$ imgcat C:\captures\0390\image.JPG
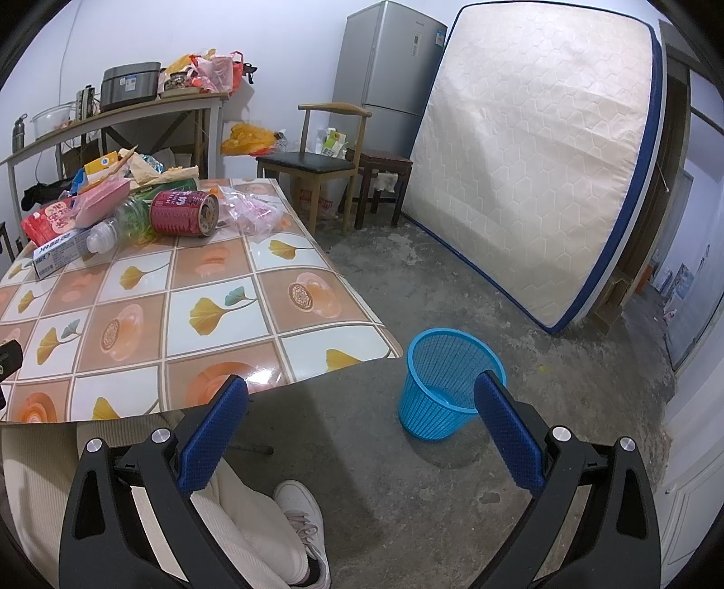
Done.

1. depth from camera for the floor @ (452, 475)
586 mm
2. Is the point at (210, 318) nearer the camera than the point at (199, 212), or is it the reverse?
the point at (210, 318)
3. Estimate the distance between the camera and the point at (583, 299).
983 mm
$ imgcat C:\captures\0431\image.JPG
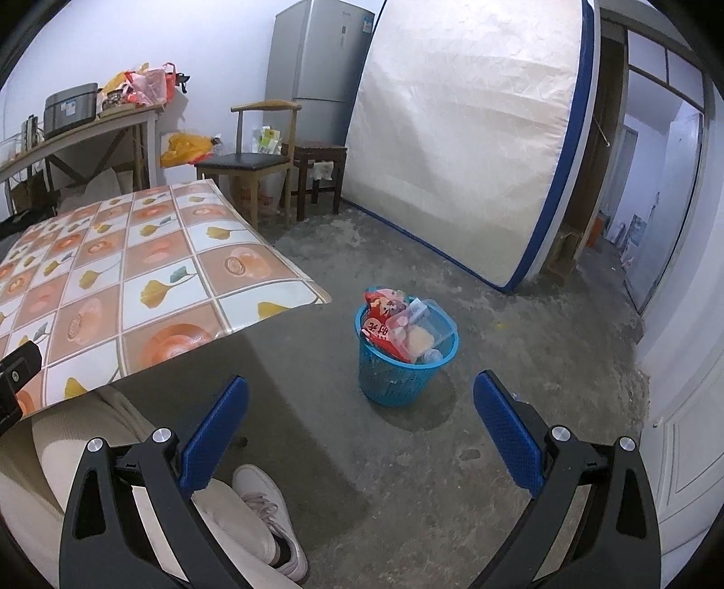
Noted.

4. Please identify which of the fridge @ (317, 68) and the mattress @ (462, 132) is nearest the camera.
the mattress
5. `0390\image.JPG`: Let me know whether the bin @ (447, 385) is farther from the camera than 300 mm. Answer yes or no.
yes
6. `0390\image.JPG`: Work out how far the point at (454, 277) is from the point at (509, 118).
947 mm
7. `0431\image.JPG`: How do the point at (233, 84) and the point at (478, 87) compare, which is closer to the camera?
the point at (478, 87)
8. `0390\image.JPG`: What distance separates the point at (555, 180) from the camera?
974 mm
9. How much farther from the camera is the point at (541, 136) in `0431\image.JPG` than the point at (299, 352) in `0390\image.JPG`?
682 mm
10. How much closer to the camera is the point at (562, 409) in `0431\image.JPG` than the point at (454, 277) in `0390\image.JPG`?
650 mm
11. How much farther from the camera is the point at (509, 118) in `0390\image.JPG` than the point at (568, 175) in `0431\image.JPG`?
187 mm
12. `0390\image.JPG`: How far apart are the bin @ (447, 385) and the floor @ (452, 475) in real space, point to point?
264 mm
